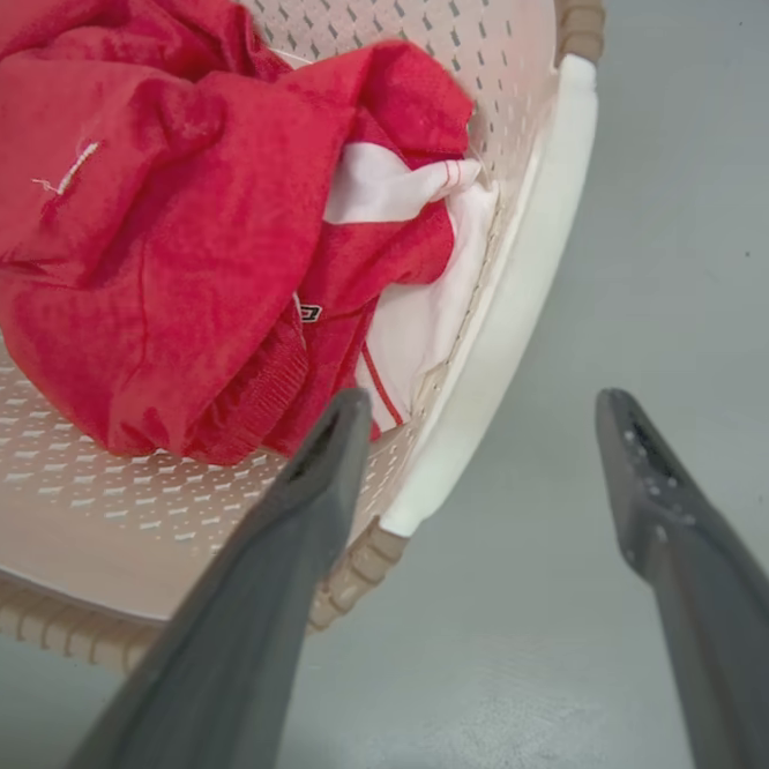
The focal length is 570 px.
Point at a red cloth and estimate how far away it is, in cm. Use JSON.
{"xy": [133, 143], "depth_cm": 23.2}
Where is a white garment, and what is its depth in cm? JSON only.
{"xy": [385, 192], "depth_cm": 25.6}
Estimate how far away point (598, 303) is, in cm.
29.2
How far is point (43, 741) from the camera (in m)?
0.291
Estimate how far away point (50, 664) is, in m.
0.293
